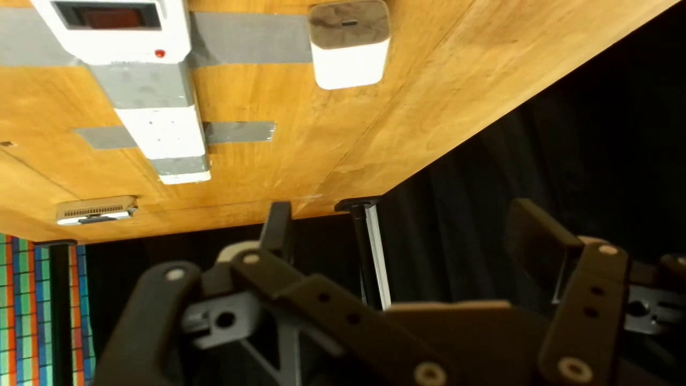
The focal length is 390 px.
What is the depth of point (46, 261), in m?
0.71
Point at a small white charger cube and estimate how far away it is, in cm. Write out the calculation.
Location: (349, 23)
Opposite edges: (311, 48), (389, 39)
Size in pixels = √((389 - 311)² + (48 - 39)²) = 79 px
Real size ≈ 4.1 cm
Distance = focal length × real size / size in pixels = 390 × 4.1 / 79 = 20.2 cm
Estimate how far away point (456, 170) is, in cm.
56.2
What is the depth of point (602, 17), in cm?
26.8
